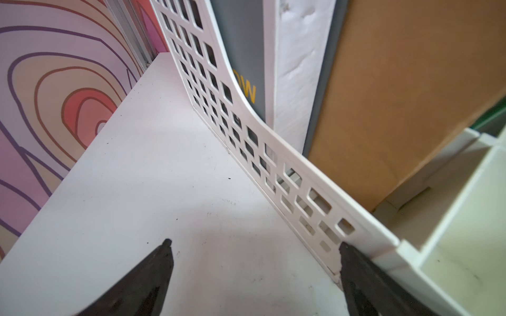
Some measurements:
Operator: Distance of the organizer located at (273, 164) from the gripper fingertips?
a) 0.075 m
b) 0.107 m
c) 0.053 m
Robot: c)
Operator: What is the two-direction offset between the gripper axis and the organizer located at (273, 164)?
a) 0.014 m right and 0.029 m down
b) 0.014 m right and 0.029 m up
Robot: b)
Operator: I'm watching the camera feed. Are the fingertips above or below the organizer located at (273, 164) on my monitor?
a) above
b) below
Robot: b)
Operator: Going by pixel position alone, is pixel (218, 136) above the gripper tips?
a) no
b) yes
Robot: b)
